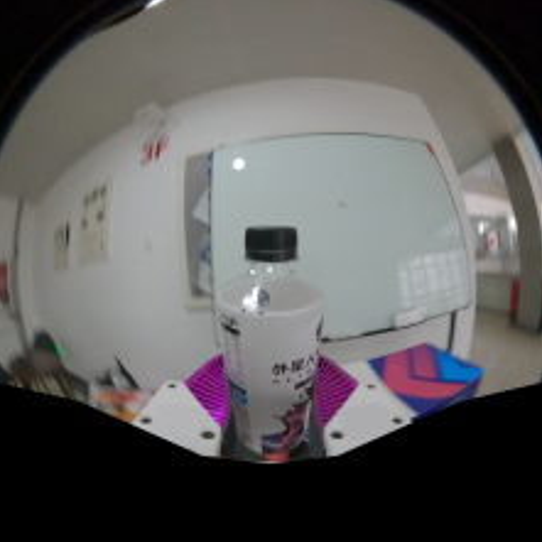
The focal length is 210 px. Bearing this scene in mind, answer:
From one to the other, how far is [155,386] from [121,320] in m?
0.582

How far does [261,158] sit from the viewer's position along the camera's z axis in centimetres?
87.0

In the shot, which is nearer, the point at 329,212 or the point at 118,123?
the point at 329,212

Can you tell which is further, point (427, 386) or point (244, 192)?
point (244, 192)

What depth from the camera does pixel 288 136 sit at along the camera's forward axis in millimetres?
873

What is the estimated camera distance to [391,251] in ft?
2.485

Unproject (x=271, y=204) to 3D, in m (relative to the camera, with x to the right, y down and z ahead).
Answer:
(0.000, -0.266, 0.836)

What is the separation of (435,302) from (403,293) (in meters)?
0.188

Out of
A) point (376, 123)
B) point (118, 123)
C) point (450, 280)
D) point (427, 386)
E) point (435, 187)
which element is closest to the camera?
point (427, 386)

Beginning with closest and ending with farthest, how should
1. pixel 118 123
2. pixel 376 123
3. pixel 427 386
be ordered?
pixel 427 386 < pixel 376 123 < pixel 118 123

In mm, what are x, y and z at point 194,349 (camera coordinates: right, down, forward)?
(-496, 514, 1276)

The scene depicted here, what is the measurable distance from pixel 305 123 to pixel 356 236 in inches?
37.12

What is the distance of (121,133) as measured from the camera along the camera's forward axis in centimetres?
134.9

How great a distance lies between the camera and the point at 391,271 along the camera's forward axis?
0.749 meters

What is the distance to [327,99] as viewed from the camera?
45.31 inches

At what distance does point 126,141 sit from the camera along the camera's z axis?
52.56 inches

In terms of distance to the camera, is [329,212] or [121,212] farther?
[121,212]

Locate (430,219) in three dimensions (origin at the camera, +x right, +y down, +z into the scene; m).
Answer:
(0.722, -0.231, 0.747)

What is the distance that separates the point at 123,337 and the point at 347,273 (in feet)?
5.356

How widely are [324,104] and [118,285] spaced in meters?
2.043

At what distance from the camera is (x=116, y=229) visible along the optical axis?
133.1 centimetres

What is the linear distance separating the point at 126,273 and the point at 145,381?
0.866 m

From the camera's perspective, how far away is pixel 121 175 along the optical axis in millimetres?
1330
